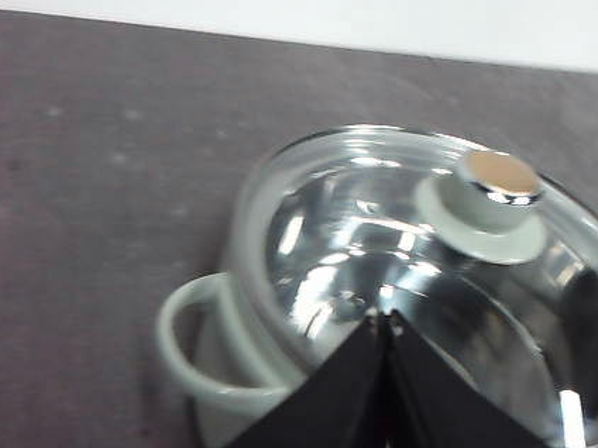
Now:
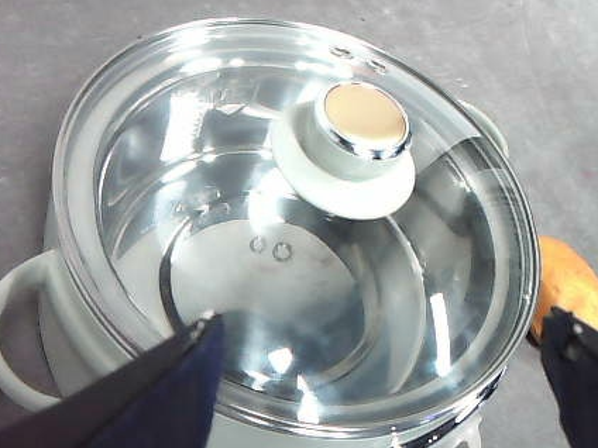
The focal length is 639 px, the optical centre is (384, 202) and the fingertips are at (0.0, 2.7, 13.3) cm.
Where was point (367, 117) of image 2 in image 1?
[504, 173]
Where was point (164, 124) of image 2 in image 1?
[325, 210]
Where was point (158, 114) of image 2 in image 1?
[322, 200]
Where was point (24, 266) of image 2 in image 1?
[200, 280]
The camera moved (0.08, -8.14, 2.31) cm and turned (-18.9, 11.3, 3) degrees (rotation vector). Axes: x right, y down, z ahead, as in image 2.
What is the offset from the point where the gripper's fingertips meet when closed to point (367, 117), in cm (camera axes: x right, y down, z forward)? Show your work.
In image 1: (504, 173)
Lens distortion: small
Without the rotation = (504, 173) rotated by (18.9, -11.3, -3) degrees = (372, -51)
Disparity in y = -51 - 117 = -168 px
Pixels from centre = -51 - 202 = -253 px
Depth = (focal length * move down - pixels from centre * move ahead) / disparity = (639 * (-8.14) - (-253) * 2.31) / (-168) = (-5201.46 - (-584.43)) / (-168) = -4617.03 / (-168) = 27.5 cm
Right of the camera = (x - centre x) * depth / focal length = (367 - 384) * 27.5 / 639 = -0.7 cm
Down from the camera = (y - centre y) * depth / focal length = (117 - 202) * 27.5 / 639 = -3.7 cm
Offset = (right, down, depth) - fingertips = (-0.7, -3.7, 27.5) - (0.0, 2.7, 13.3) = (-0.7, -6.4, 14.2) cm
If I closed now, would that point be between the fingertips? no
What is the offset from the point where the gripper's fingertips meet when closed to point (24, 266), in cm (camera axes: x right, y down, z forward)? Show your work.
In image 1: (200, 280)
Lens distortion: small
Without the rotation = (200, 280) rotated by (18.9, -11.3, -3) degrees = (48, 78)
Disparity in y = 78 - 266 = -188 px
Pixels from centre = 78 - 202 = -124 px
Depth = (focal length * move down - pixels from centre * move ahead) / disparity = (639 * (-8.14) - (-124) * 2.31) / (-188) = (-5201.46 - (-286.44)) / (-188) = -4915.02 / (-188) = 26.1 cm
Right of the camera = (x - centre x) * depth / focal length = (24 - 384) * 26.1 / 639 = -14.7 cm
Down from the camera = (y - centre y) * depth / focal length = (266 - 202) * 26.1 / 639 = 2.6 cm
Offset = (right, down, depth) - fingertips = (-14.7, 2.6, 26.1) - (0.0, 2.7, 13.3) = (-14.7, -0.1, 12.8) cm
If I closed now, would that point be between the fingertips? no
